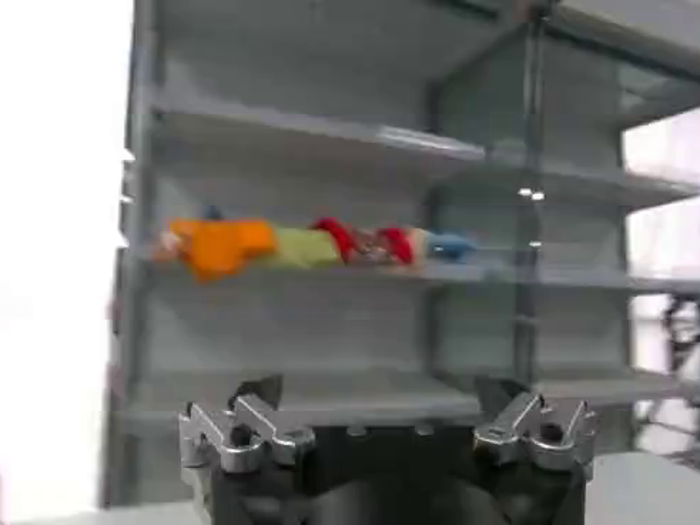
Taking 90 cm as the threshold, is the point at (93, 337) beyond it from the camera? Yes
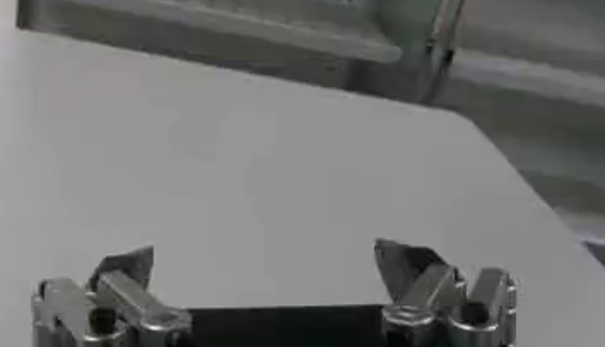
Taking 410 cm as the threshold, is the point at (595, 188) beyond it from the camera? No
